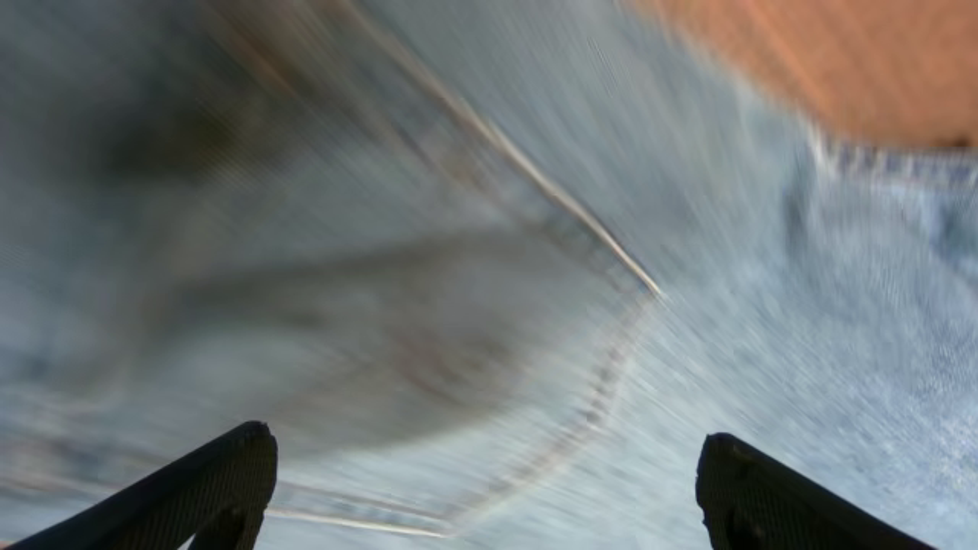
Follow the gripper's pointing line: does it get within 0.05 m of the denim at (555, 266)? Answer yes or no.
yes
